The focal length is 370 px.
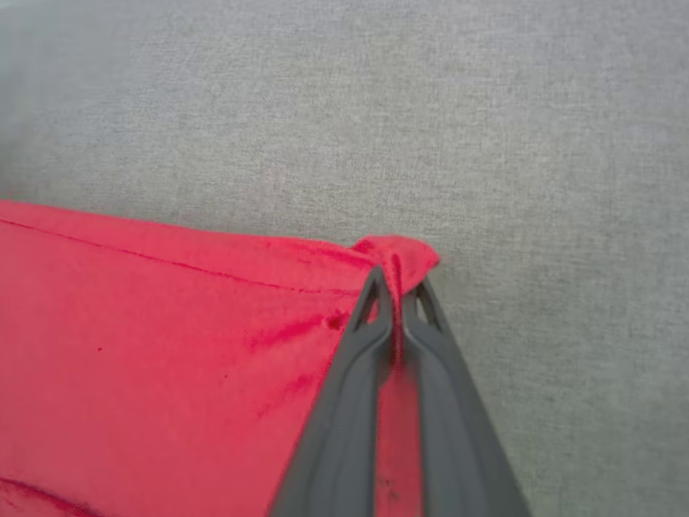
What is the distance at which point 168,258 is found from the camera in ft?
0.670

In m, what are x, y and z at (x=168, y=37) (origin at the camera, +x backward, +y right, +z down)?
(-0.271, -0.125, -0.158)

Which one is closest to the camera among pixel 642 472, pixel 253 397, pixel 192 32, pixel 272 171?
pixel 642 472

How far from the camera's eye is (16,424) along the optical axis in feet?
0.716

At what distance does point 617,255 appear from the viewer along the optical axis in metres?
0.141

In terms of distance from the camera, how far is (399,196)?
0.177m

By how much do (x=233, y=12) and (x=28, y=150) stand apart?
0.575ft

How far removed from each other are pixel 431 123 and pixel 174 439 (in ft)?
0.651

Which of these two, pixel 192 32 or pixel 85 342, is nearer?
pixel 85 342

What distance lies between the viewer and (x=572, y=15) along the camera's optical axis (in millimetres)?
177

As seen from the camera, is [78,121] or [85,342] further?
[78,121]

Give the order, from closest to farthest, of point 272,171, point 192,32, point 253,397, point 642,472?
point 642,472 < point 253,397 < point 272,171 < point 192,32

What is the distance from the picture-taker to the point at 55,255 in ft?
0.772

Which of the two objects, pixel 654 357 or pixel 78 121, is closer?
pixel 654 357

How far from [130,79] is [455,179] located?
0.781 ft

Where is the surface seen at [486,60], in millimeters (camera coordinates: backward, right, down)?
(-184, 75, -106)

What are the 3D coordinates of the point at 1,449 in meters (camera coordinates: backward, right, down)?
(-0.218, -0.191, 0.107)

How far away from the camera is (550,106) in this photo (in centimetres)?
16.6

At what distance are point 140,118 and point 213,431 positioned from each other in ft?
0.653

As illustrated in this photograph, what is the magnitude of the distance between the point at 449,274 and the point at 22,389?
0.806ft

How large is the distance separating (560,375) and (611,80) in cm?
14.3

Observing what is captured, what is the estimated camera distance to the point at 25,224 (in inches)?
9.67

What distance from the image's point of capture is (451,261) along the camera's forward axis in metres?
0.161
